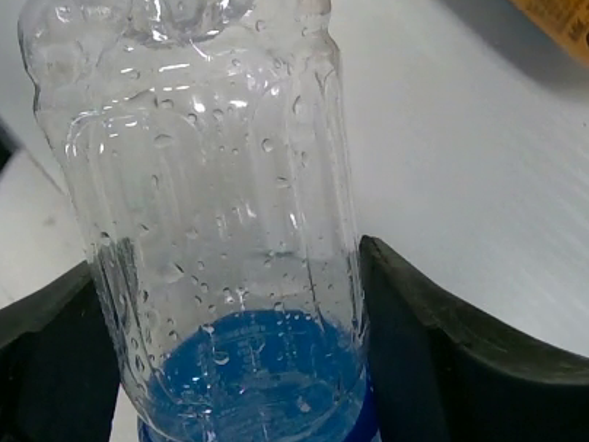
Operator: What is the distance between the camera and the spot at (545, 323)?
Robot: 22.5 cm
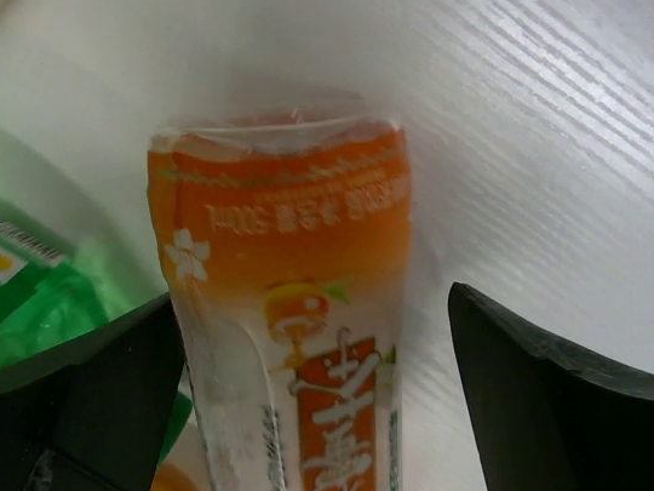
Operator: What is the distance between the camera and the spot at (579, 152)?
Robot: 14.4 cm
